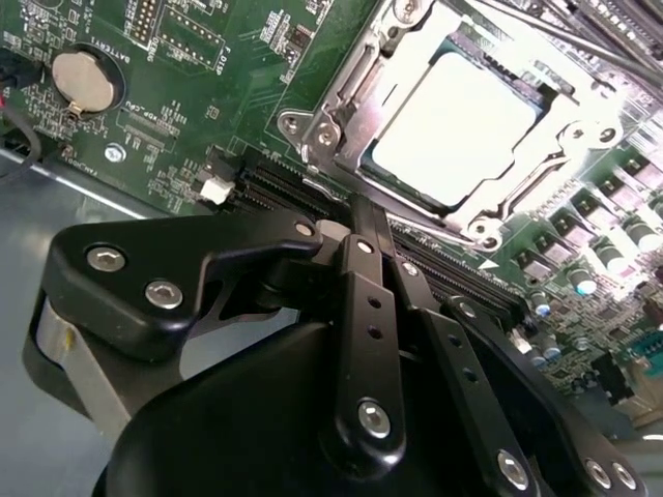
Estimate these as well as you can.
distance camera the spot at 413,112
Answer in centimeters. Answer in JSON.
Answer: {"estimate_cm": 13.2}
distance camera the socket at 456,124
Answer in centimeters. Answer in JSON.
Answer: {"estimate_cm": 13.3}
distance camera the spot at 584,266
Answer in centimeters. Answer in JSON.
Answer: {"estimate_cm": 17.4}
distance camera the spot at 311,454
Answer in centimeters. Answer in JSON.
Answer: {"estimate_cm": 6.1}
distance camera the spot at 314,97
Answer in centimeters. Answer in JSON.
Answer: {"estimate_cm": 13.9}
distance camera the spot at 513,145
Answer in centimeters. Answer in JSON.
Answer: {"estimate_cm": 13.8}
